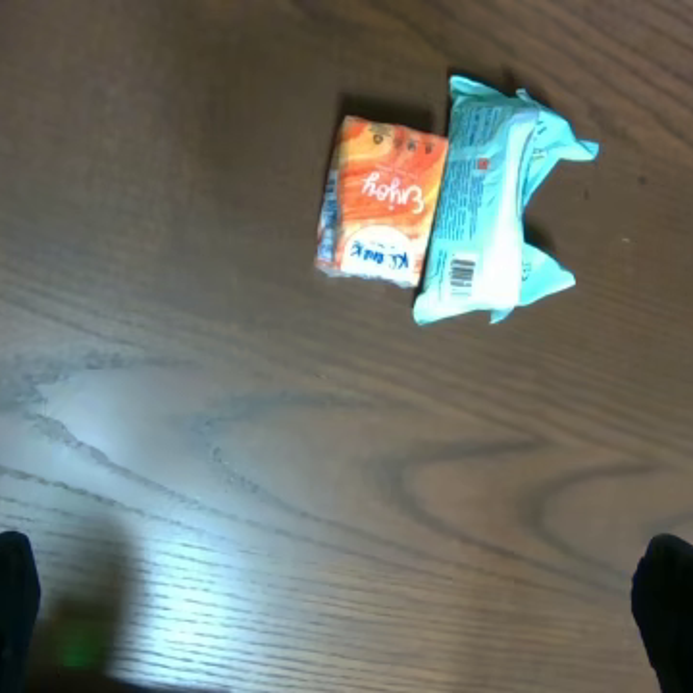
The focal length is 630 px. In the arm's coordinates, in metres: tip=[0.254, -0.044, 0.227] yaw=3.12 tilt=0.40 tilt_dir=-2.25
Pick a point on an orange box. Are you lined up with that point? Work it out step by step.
Orange box: pixel (387, 166)
Going straight down, the gripper lands at: (217, 347)
Offset right in the picture ~ 0.079 m
Offset up in the picture ~ 0.090 m
Picture right, in the arm's axes = (cos(yaw), sin(yaw)) = (cos(3.12), sin(3.12)) = (-1.000, 0.022)
Picture up, in the arm's axes = (-sin(yaw), cos(yaw)) = (-0.022, -1.000)
Move = offset right * picture right + offset up * picture up = 0.079 * (-1.000, 0.022) + 0.090 * (-0.022, -1.000) = (-0.081, -0.088) m
New position = tip + move = (0.254, -0.044) + (-0.081, -0.088) = (0.173, -0.132) m
Distance to move = sqrt((-0.081)**2 + (-0.088)**2) = 0.120 m
Lined up (within 0.02 m)? 0.120 >= 0.02, so no
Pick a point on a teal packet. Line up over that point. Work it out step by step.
Teal packet: pixel (493, 272)
Going straight down, the gripper lands at: (217, 347)
Offset right in the picture ~ 0.134 m
Offset up in the picture ~ 0.040 m
Picture right, in the arm's axes = (cos(yaw), sin(yaw)) = (cos(3.12), sin(3.12)) = (-1.000, 0.022)
Picture up, in the arm's axes = (-sin(yaw), cos(yaw)) = (-0.022, -1.000)
Move = offset right * picture right + offset up * picture up = 0.134 * (-1.000, 0.022) + 0.040 * (-0.022, -1.000) = (-0.135, -0.037) m
New position = tip + move = (0.254, -0.044) + (-0.135, -0.037) = (0.119, -0.081) m
Distance to move = sqrt((-0.135)**2 + (-0.037)**2) = 0.140 m
Already lined up (within 0.02 m)? 0.140 >= 0.02, so no
